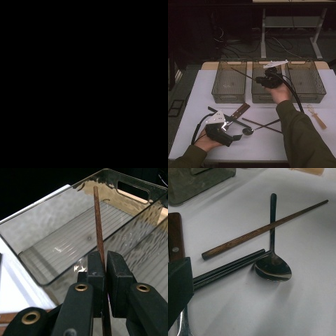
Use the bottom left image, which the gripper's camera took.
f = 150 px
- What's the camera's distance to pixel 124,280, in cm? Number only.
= 7.2
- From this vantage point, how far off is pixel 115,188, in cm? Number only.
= 34.3
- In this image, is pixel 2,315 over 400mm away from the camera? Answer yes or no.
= no
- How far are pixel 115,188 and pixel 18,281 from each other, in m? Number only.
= 0.281
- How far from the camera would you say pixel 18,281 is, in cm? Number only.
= 26.6
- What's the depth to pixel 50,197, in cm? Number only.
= 28.5
